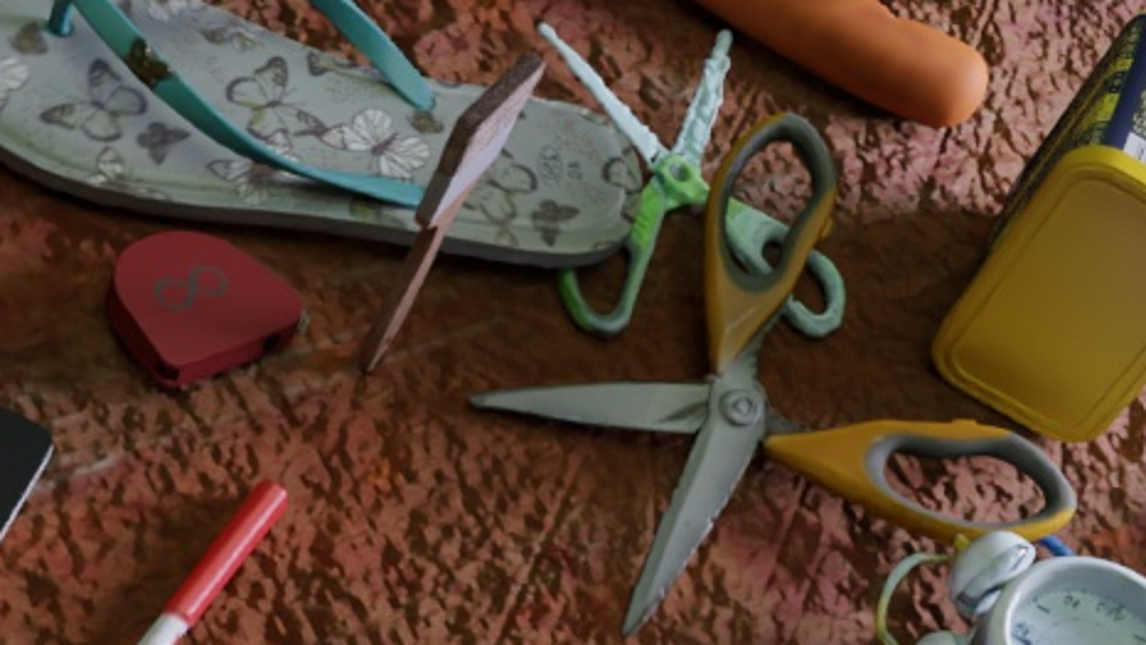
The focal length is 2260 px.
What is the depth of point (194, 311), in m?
0.76
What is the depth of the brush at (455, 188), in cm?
73.9
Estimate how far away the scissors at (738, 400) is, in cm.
82.5
